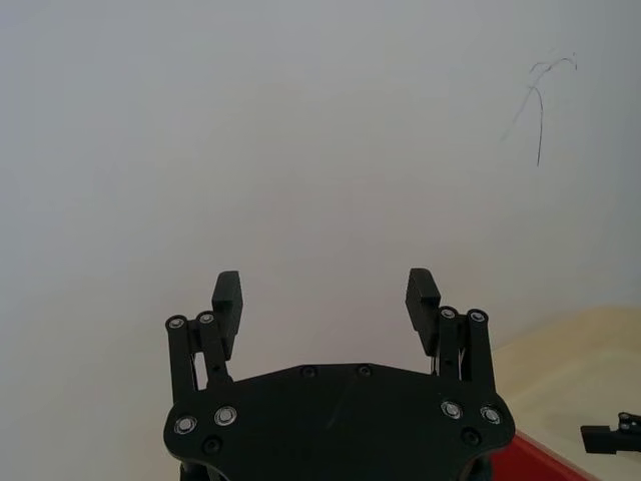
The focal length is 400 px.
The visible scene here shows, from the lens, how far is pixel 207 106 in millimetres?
320

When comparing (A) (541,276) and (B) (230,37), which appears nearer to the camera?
(B) (230,37)

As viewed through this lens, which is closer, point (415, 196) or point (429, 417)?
point (429, 417)

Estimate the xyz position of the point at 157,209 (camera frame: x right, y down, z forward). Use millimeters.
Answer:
(-136, -20, 326)

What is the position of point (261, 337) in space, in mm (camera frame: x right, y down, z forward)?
(-60, 102, 393)

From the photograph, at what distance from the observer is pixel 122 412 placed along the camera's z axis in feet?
1.087

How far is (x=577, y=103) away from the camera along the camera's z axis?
51.4cm

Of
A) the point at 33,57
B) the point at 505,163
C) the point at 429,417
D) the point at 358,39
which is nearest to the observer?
the point at 429,417

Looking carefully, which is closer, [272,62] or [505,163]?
[272,62]

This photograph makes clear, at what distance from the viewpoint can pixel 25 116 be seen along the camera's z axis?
0.272m

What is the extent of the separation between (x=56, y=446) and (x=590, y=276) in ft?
2.397

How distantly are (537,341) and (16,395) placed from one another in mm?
642

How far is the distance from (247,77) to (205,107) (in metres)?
0.043

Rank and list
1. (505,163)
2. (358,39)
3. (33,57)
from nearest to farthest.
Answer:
(33,57) < (358,39) < (505,163)

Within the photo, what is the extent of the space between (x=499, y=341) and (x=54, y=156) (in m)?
0.573

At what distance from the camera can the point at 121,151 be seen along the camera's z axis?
303 mm

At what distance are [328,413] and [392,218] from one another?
33.9 centimetres

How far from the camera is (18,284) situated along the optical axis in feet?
0.974

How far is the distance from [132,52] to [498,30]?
0.368 metres

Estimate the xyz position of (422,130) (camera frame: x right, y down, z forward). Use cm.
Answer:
(10.6, -11.0, 41.7)

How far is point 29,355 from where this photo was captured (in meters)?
0.302

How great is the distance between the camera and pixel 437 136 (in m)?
0.427

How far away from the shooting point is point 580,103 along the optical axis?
1.692ft
